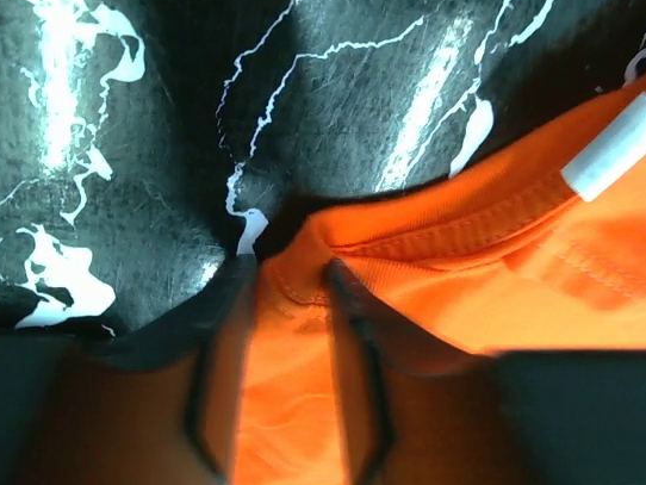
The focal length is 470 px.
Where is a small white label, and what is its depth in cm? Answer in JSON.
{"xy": [643, 124], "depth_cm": 11.6}
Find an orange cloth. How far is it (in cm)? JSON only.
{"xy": [495, 257], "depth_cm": 14.9}
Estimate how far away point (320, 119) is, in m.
0.12
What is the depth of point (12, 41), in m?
0.10
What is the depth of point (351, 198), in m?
0.14
